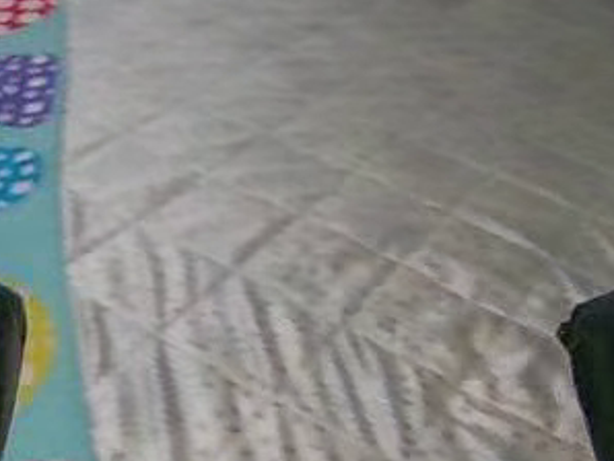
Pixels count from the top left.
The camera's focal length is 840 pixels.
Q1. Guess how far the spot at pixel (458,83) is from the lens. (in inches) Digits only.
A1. 38.9

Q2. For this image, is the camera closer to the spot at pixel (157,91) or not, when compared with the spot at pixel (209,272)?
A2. No.

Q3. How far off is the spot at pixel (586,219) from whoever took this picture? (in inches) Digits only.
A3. 32.0

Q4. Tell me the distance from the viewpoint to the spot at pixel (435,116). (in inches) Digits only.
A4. 36.0

